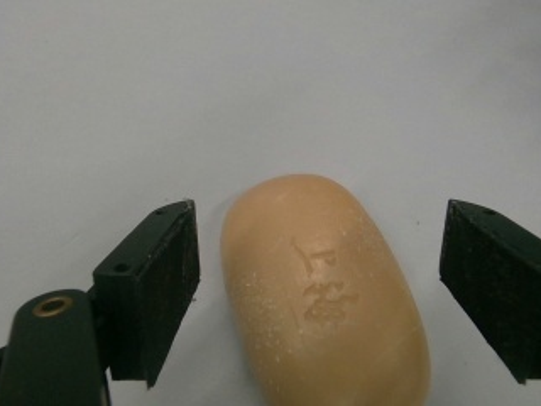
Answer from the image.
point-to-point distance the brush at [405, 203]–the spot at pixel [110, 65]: not found
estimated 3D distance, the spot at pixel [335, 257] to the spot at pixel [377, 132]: 8.2 centimeters
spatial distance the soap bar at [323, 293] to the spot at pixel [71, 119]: 14.9 centimeters
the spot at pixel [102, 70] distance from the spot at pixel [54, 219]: 8.9 centimeters
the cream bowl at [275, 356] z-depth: not in this picture
